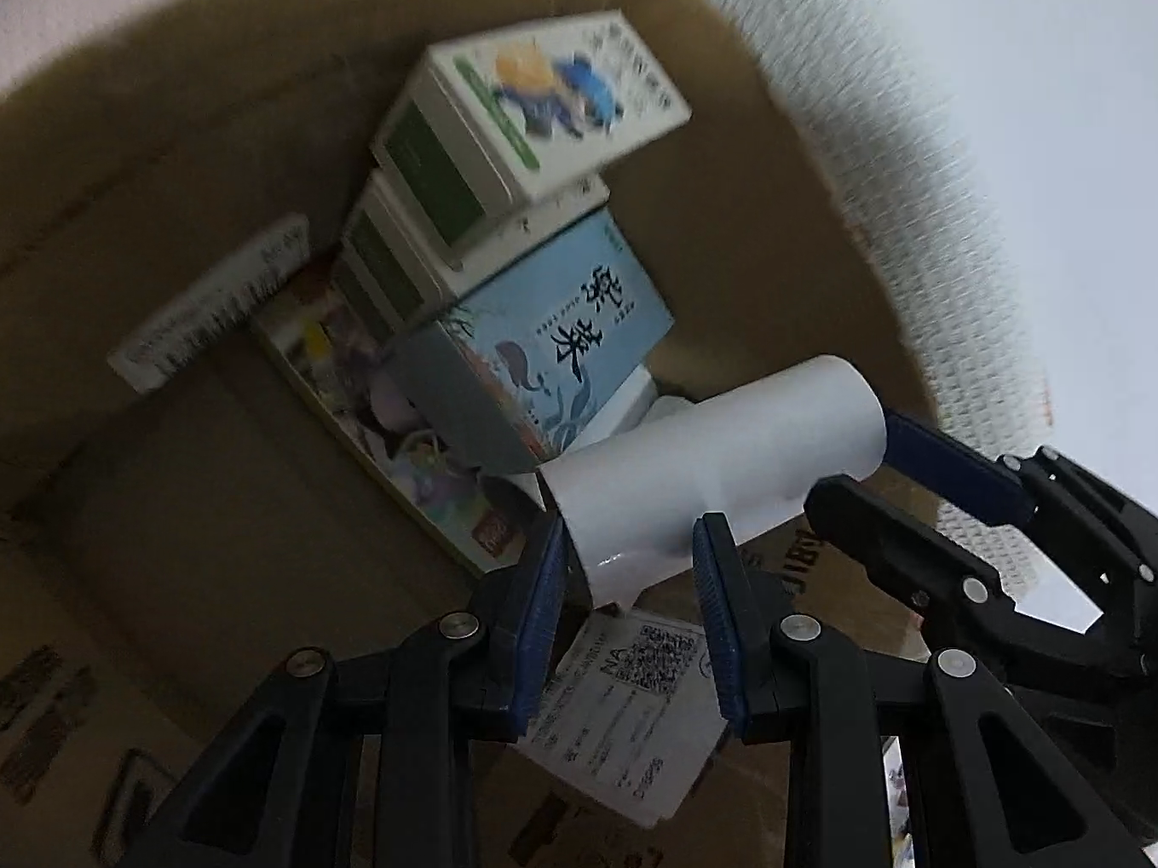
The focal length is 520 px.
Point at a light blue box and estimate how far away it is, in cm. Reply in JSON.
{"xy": [558, 339], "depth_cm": 17.9}
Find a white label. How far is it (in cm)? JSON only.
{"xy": [626, 714], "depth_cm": 17.0}
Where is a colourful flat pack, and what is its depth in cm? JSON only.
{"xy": [371, 416], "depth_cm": 20.7}
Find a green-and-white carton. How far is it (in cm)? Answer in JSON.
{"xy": [532, 100], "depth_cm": 11.7}
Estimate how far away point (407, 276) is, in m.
0.150
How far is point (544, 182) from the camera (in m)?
0.117
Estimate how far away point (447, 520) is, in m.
0.223
